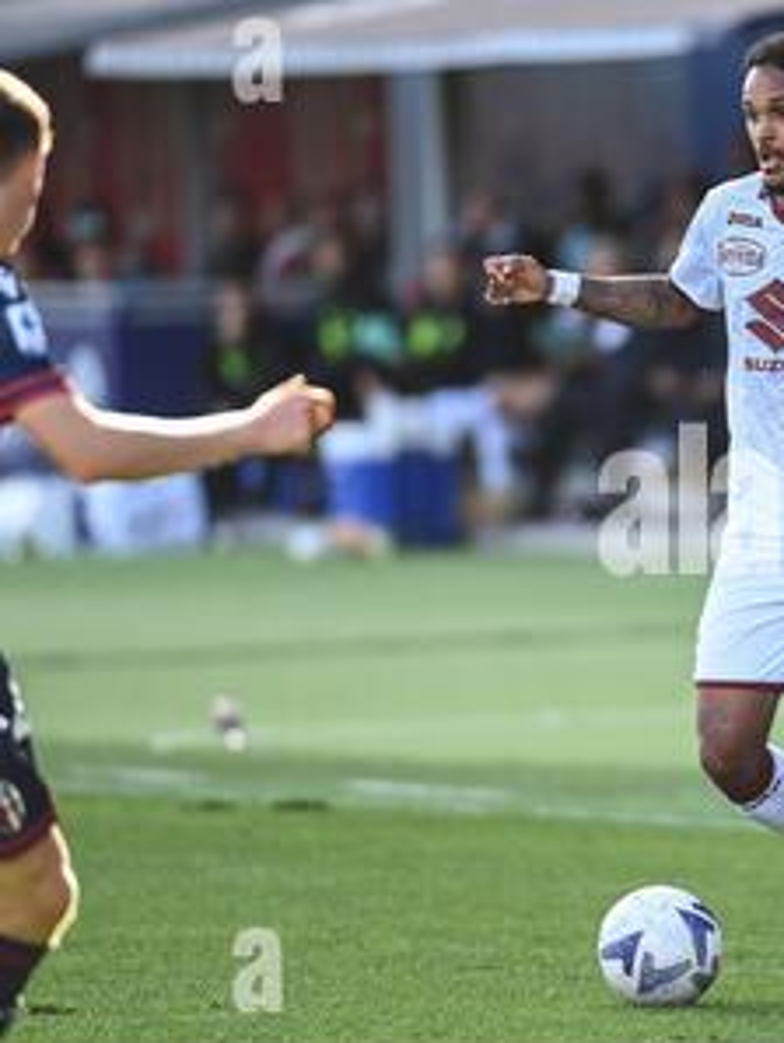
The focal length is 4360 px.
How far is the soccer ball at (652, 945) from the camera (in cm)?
1029.7
